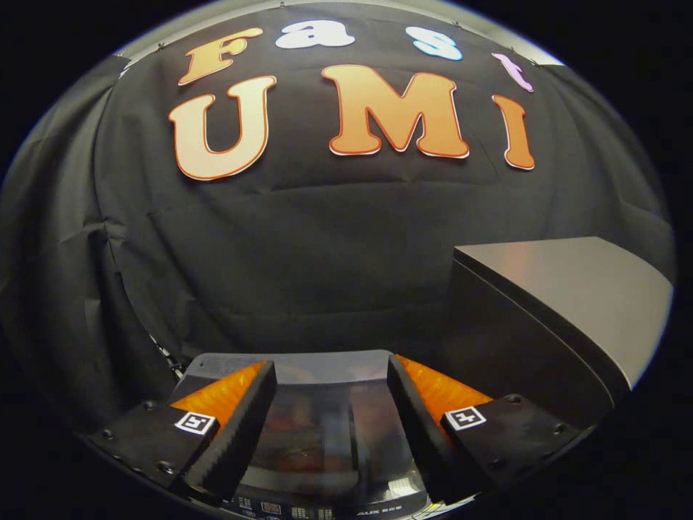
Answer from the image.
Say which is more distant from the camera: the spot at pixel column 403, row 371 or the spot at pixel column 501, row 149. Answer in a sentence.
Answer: Of the two, the spot at pixel column 403, row 371 and the spot at pixel column 501, row 149, the farther is the spot at pixel column 501, row 149.
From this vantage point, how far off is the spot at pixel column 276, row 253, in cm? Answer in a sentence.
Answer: From the viewpoint of this photo, the spot at pixel column 276, row 253 is 61.5cm away.
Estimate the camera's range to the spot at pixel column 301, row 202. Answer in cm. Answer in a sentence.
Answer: The spot at pixel column 301, row 202 sits 57.2cm from the camera.
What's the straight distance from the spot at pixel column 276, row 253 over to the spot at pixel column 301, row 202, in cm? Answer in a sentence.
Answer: In the real scene, the spot at pixel column 276, row 253 and the spot at pixel column 301, row 202 are separated by 17.1cm, point to point.
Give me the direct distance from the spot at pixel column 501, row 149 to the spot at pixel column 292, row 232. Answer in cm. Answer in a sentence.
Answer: The real-world distance between the spot at pixel column 501, row 149 and the spot at pixel column 292, row 232 is approximately 71.4cm.
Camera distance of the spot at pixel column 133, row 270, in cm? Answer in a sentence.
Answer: The estimated depth of the spot at pixel column 133, row 270 from the camera is 52.2cm.
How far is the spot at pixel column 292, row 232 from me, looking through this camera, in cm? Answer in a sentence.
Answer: From where the picture was taken, the spot at pixel column 292, row 232 is about 59.8cm away.
